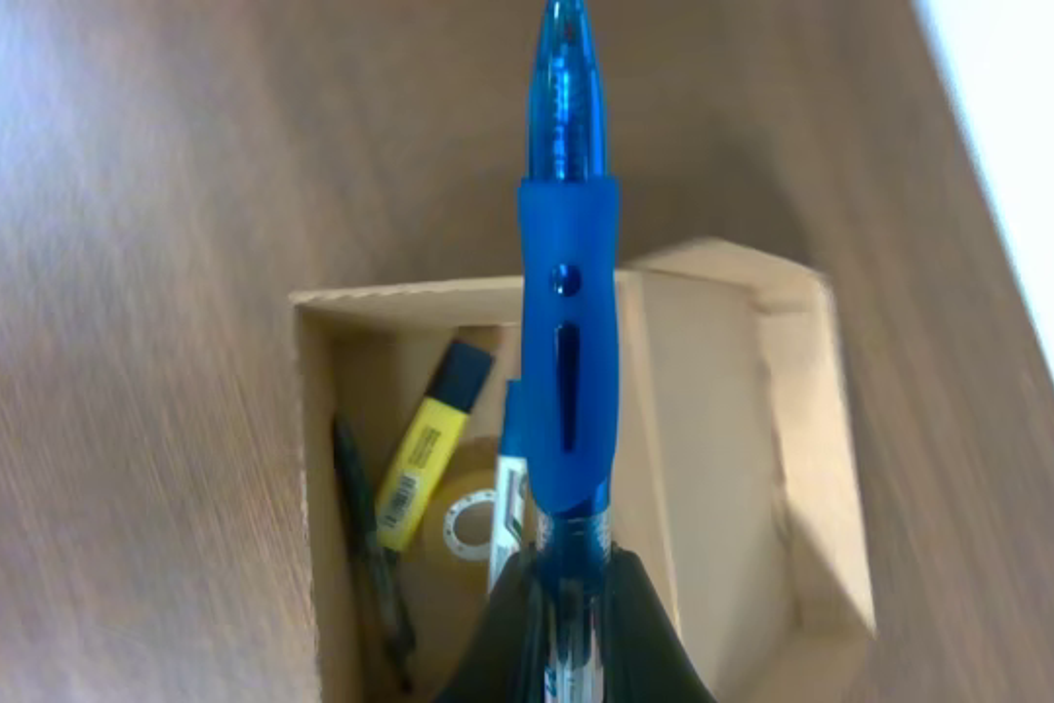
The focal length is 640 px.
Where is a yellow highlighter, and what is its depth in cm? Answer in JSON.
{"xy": [430, 442], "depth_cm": 31.9}
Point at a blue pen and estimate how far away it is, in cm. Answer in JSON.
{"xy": [568, 416], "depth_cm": 7.7}
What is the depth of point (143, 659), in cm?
29.5
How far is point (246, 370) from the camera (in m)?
0.32
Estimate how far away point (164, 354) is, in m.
0.31
